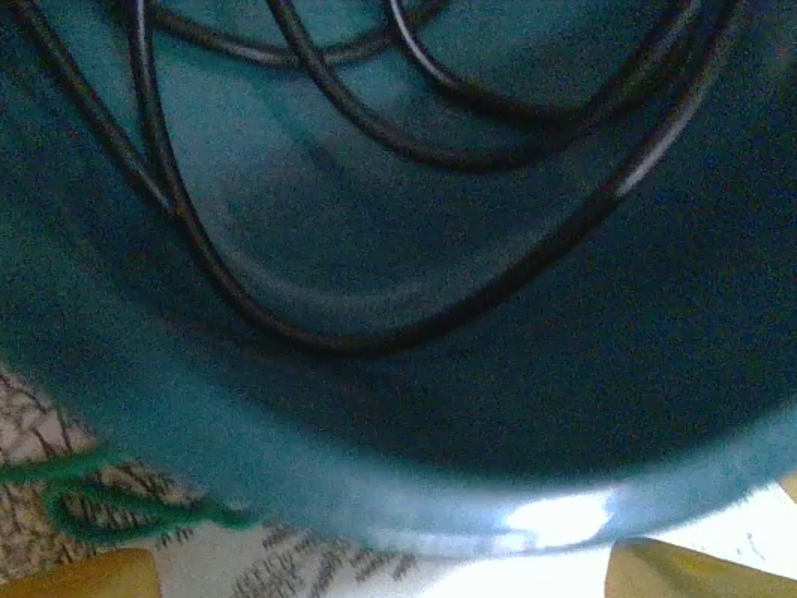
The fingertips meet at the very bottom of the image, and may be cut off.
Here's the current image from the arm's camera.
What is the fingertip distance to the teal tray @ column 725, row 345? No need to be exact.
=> About 62mm straight-line.
